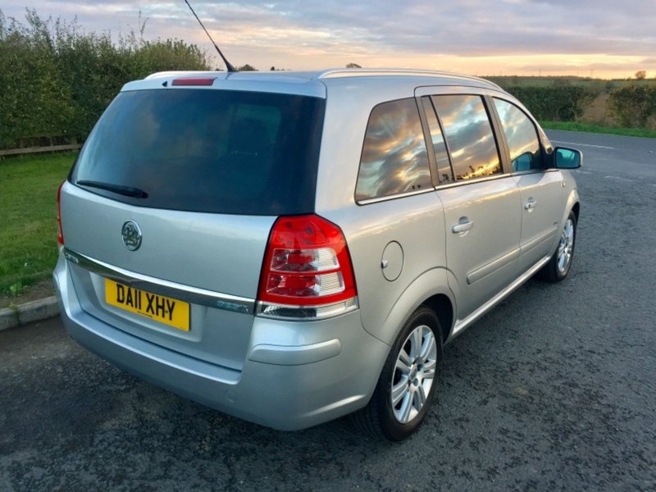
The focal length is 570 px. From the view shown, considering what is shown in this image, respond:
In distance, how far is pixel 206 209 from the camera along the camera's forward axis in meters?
2.37

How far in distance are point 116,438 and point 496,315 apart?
3.01 m

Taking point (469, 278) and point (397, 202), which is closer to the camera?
point (397, 202)

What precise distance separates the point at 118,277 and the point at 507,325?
118 inches

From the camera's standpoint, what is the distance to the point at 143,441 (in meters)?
2.93

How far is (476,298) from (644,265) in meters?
3.35

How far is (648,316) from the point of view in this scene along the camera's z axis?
4664 mm

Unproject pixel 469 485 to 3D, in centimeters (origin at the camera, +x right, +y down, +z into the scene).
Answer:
(65, 111, 266)

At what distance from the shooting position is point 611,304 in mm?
4902

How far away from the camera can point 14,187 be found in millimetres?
8930

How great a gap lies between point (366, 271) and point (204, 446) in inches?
50.6

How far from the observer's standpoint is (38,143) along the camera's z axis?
12.6 m

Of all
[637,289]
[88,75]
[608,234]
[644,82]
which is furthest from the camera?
[644,82]

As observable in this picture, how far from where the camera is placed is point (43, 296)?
4445mm

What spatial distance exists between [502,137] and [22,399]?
342cm

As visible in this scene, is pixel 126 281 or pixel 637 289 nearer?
pixel 126 281

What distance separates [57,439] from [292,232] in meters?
1.76

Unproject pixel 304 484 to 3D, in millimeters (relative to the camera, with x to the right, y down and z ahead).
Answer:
(-108, 1099, 2650)

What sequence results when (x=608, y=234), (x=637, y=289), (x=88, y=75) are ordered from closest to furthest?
(x=637, y=289) → (x=608, y=234) → (x=88, y=75)

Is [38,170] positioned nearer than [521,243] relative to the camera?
No

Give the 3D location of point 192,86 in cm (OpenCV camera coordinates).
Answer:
(-63, -74, 268)

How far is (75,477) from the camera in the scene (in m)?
2.65

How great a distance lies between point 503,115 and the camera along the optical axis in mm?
4031
